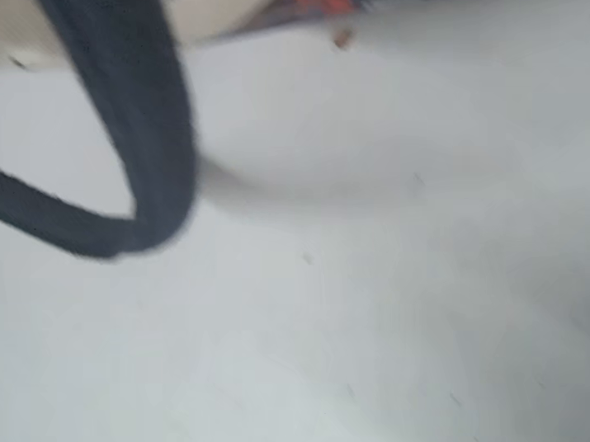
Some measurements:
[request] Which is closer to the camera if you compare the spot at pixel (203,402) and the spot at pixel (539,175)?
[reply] The spot at pixel (539,175).
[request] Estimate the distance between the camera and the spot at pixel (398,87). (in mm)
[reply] ~227 mm.
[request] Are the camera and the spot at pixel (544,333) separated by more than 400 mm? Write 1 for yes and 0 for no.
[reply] 0
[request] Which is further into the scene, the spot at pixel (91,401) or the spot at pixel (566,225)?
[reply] The spot at pixel (91,401).
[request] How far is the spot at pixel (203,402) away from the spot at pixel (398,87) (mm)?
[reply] ~140 mm.
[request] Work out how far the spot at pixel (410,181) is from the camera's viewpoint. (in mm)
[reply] ~215 mm.
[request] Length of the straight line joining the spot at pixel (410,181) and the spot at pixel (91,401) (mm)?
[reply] ~170 mm.
